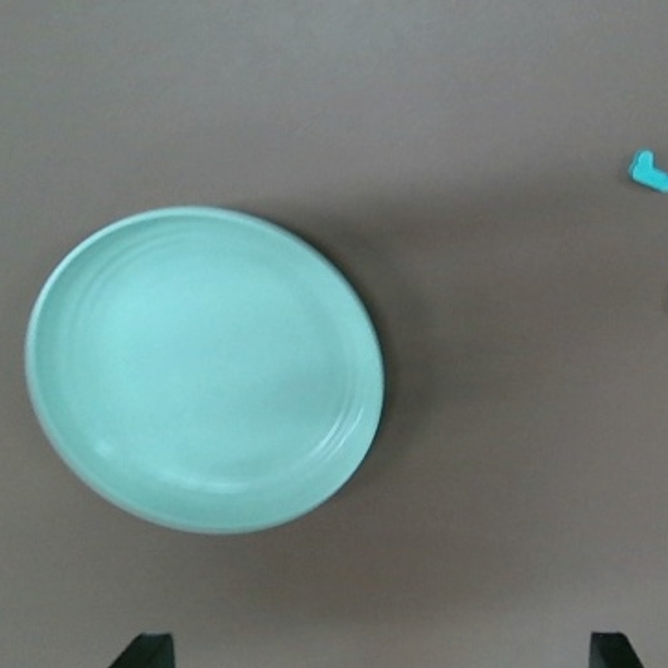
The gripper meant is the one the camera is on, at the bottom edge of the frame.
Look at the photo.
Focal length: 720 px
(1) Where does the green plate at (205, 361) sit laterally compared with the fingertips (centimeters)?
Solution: Left 12.3 cm.
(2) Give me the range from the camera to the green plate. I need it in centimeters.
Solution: 42.2 cm.
